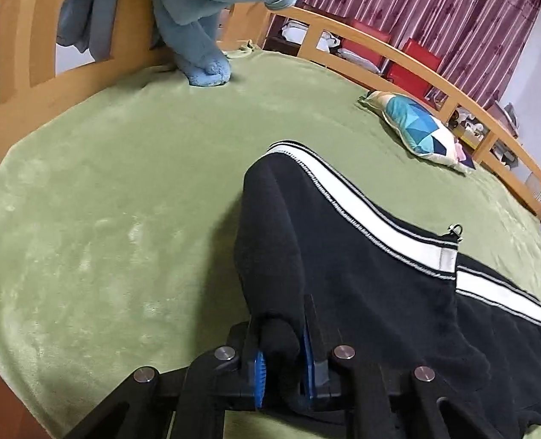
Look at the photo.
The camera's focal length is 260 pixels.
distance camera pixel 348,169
Approximately 40.6 centimetres.
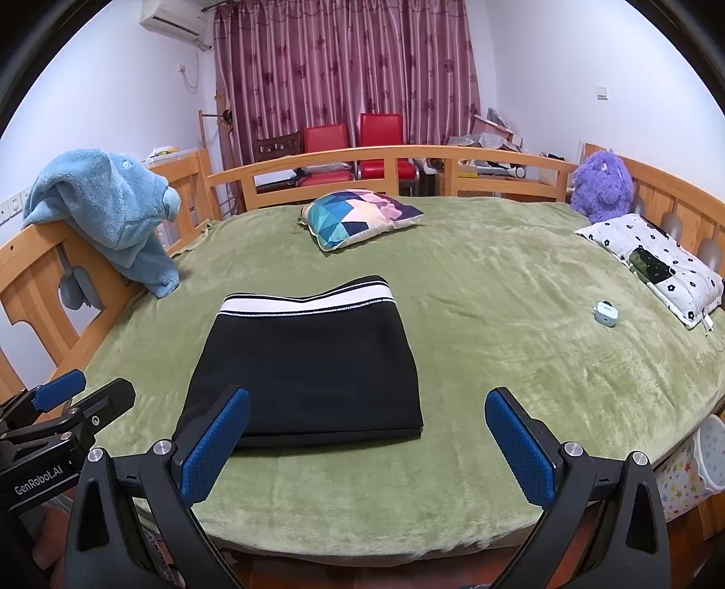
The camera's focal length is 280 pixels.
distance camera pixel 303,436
Approximately 29.7 centimetres.
